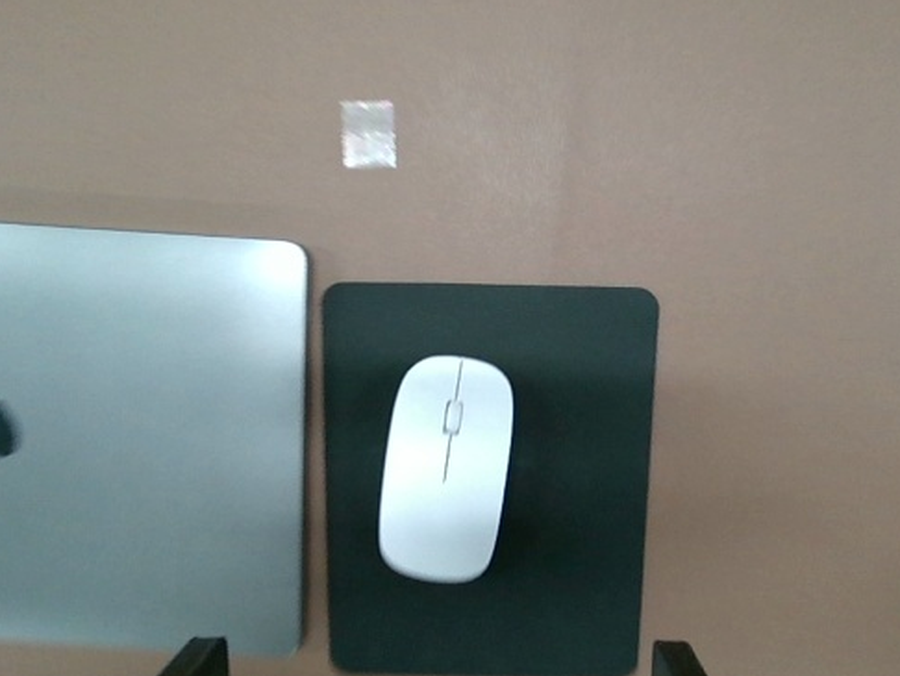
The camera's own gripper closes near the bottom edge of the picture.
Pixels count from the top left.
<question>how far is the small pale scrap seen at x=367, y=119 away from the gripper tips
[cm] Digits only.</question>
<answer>25.6</answer>
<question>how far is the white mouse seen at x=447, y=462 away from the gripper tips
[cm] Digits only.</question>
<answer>18.9</answer>
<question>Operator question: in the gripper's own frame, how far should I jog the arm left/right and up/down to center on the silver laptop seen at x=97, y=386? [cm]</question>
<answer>left by 17.9, then up by 4.6</answer>
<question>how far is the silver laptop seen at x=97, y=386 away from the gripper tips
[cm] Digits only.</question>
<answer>26.1</answer>
